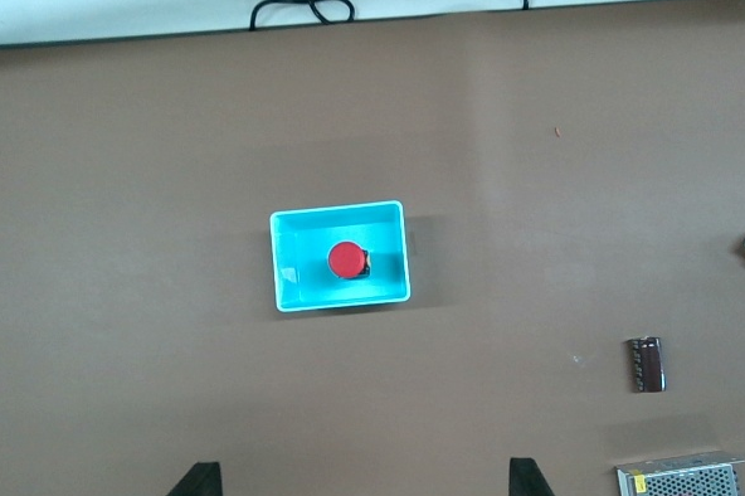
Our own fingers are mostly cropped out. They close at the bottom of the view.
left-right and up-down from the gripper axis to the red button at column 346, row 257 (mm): left by 45; up by 63
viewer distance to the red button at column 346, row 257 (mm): 511
